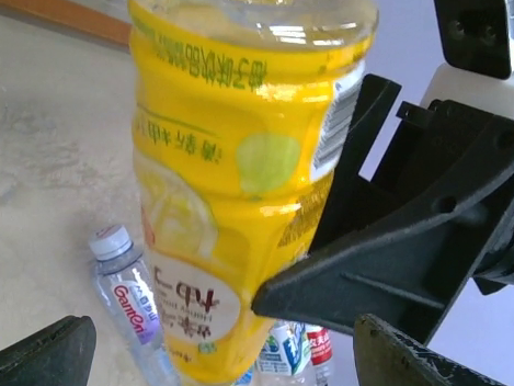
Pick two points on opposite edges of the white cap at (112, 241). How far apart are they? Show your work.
True span ≈ 3.1 cm
Edge pixels: (92, 249), (129, 235)
Apparent span = √((129 − 92)² + (249 − 235)²) = 40 px
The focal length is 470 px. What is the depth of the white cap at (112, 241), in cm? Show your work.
Depth = focal length × true span ÷ apparent span = 470 × 3.1 ÷ 40 = 36.4 cm
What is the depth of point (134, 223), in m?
0.453
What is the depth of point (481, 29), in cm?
20.1
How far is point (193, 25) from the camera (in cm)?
11.1
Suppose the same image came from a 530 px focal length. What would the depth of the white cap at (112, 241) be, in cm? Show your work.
Depth = focal length × true span ÷ apparent span = 530 × 3.1 ÷ 40 = 41.1 cm
